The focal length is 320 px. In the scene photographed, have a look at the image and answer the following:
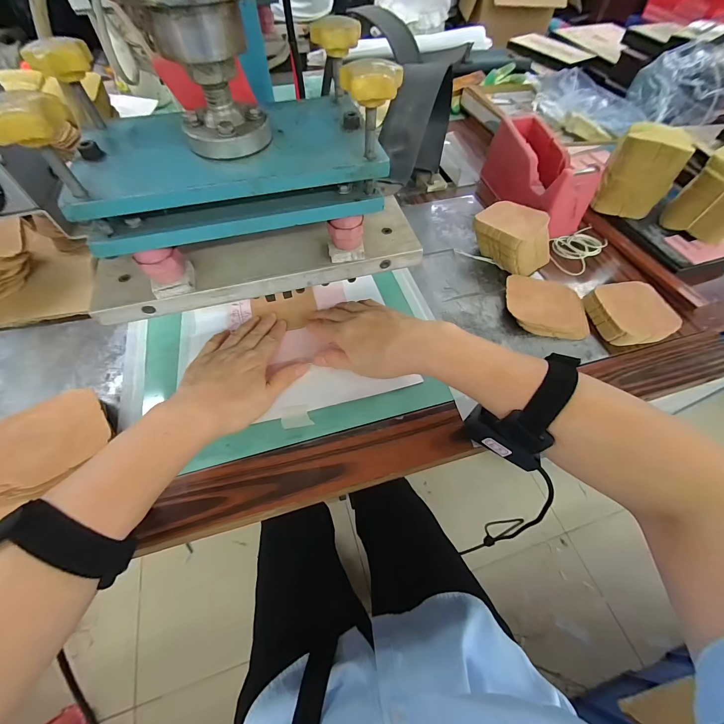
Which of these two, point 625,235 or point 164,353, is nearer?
point 164,353

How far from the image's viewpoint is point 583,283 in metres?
0.44

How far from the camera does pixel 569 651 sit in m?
0.82

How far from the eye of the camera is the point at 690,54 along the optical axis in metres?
0.55

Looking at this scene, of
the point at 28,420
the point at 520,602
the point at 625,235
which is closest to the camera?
the point at 28,420

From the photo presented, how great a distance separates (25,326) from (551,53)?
1.21m

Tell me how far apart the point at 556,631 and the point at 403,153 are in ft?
3.75

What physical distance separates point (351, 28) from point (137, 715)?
1.28 metres

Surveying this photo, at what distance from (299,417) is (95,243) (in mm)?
216

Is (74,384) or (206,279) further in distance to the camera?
(74,384)

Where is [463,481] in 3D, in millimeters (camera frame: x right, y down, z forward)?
(319, 376, 1011)

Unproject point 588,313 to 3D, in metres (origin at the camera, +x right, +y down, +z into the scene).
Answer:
(0.284, -0.061, 0.404)

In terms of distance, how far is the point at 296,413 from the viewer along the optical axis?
0.34 metres

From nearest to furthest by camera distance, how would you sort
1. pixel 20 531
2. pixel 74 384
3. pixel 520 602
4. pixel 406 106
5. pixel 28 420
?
pixel 20 531 < pixel 28 420 < pixel 74 384 < pixel 406 106 < pixel 520 602

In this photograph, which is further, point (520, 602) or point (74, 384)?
point (520, 602)

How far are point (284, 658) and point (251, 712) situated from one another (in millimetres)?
60

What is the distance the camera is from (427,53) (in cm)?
78.6

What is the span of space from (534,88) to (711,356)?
707 mm

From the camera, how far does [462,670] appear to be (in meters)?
0.35

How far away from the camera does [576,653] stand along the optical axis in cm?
81.9

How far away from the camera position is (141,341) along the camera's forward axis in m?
0.39

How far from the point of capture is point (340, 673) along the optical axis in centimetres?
37.8

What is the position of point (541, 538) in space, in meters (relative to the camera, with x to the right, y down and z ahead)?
(0.556, 0.549, 0.999)
